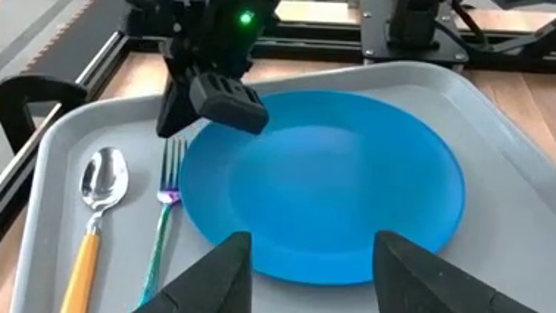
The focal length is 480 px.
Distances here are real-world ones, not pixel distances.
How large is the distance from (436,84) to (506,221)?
8.03 inches

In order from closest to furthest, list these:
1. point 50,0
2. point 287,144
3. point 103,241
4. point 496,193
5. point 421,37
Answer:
point 103,241, point 496,193, point 287,144, point 421,37, point 50,0

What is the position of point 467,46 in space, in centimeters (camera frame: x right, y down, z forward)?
(23.3, -13.6, 59.1)

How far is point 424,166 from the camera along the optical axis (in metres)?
0.44

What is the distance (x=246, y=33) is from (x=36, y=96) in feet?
0.89

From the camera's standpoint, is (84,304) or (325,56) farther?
(325,56)

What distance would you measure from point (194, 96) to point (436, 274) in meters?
0.28

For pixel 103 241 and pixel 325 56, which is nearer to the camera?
pixel 103 241

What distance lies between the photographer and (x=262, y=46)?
2.019ft

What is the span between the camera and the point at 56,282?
35.7 cm

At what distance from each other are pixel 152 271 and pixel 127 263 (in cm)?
2.5

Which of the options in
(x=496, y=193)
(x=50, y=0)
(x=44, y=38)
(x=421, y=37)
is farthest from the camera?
(x=50, y=0)

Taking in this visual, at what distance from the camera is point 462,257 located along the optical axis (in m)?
0.38

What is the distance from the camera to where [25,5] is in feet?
9.37

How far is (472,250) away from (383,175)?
0.10 metres

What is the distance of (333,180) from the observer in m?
0.45

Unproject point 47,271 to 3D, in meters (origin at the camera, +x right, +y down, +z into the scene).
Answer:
(-0.176, 0.088, 0.358)

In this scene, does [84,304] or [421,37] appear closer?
[84,304]

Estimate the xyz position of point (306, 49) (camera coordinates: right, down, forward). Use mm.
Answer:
(36, -135, 606)

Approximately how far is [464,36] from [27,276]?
0.56 m

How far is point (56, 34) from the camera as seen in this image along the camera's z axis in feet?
8.39

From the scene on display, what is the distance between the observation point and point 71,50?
7.923 feet

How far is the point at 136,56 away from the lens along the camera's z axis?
0.63 metres
